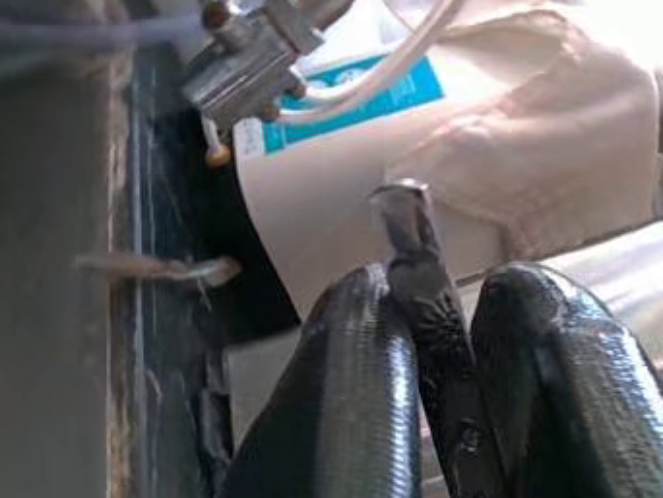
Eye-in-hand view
<question>How far off is pixel 375,326 from whoever took this picture? Answer in a sentence.</question>
<answer>That's 0.078m.</answer>
<question>Depth of pixel 190,250 from the viewer? Tell me briefly.</question>
<answer>Depth: 0.389m.</answer>
<question>Is pixel 74,471 less than 0.1m out from the lens?</question>
<answer>nope</answer>
<question>Looking at this photo, what's the depth of pixel 359,119? Tell me briefly.</question>
<answer>Somewhere near 0.415m.</answer>
<question>Tell me the distance between pixel 359,119 and pixel 74,471. Answer in a sentence.</question>
<answer>My estimate is 0.231m.</answer>
<question>Would pixel 121,117 be farther from the viewpoint than pixel 123,355?</question>
<answer>yep</answer>
<question>Looking at this photo, what's the depth of pixel 72,90? Tell me briefly.</question>
<answer>Looks like 0.384m.</answer>
